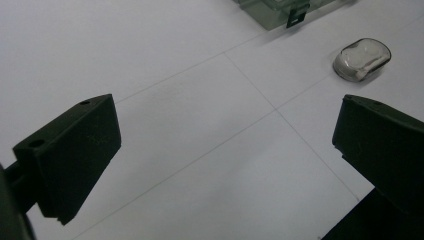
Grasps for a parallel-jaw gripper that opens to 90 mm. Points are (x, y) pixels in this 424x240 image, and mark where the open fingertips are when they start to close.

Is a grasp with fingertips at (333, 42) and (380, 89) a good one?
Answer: Yes

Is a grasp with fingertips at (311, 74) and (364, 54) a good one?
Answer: No

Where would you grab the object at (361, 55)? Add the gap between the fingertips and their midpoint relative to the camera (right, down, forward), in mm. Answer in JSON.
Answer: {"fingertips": [[338, 46], [380, 82]], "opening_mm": 64, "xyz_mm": [171, -66, 252]}

